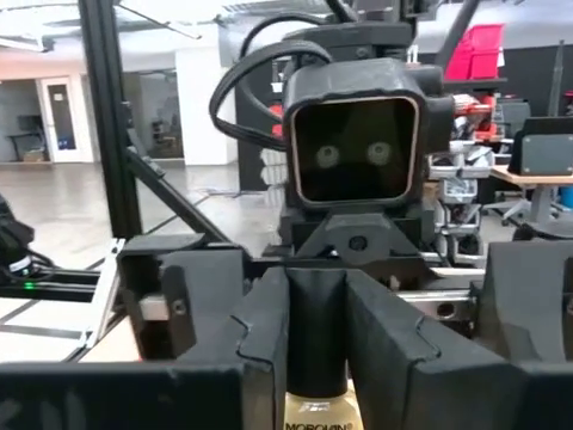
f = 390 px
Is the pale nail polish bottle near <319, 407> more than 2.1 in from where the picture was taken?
yes
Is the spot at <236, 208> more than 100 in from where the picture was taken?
yes
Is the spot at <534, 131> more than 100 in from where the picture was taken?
no
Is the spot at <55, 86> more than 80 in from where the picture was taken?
yes
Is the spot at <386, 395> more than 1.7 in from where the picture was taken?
yes
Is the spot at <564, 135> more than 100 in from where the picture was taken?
no
